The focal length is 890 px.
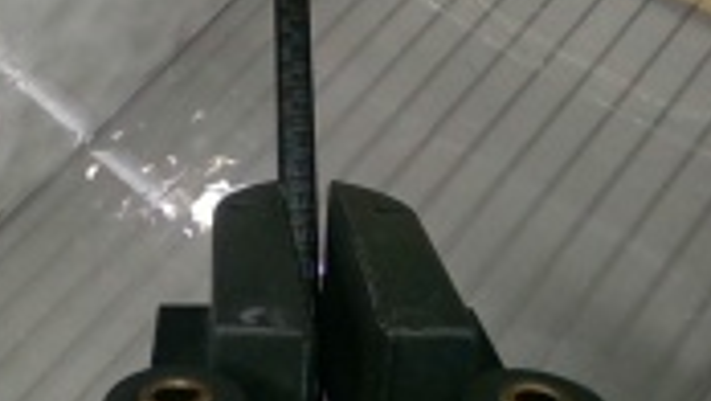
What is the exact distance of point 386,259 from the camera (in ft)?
0.28

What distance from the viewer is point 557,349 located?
203mm

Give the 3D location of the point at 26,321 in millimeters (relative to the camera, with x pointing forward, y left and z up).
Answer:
(202, 78, -29)

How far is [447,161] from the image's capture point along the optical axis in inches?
8.78

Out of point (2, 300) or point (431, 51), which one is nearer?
point (2, 300)

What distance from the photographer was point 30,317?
202mm

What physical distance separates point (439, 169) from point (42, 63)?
0.322 ft

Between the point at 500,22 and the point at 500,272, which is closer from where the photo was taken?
the point at 500,272

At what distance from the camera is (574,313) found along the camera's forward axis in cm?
20.7

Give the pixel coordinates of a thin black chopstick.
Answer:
[283,6]

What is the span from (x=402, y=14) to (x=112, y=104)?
0.08m

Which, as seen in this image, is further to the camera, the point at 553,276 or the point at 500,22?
the point at 500,22

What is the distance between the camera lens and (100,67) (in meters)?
0.21

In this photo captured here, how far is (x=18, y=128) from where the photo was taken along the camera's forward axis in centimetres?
20.0

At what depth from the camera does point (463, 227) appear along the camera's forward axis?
0.21 m

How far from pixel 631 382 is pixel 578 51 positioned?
0.09m

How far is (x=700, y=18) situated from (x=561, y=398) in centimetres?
19.4

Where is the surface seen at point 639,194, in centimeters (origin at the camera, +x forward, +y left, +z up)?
(22.0, -6.5, 0.1)
